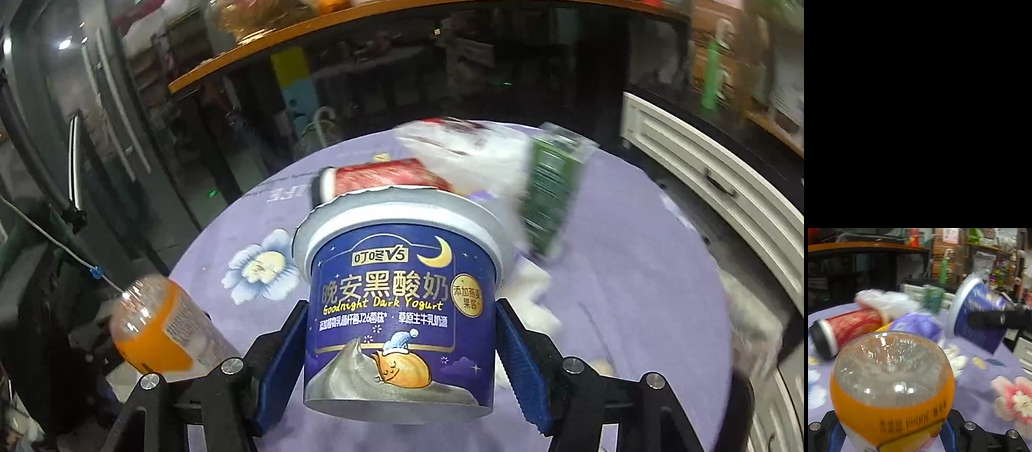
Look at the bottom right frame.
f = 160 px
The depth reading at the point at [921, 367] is 76mm.
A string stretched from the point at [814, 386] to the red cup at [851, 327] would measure 138mm.
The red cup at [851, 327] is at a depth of 292mm.
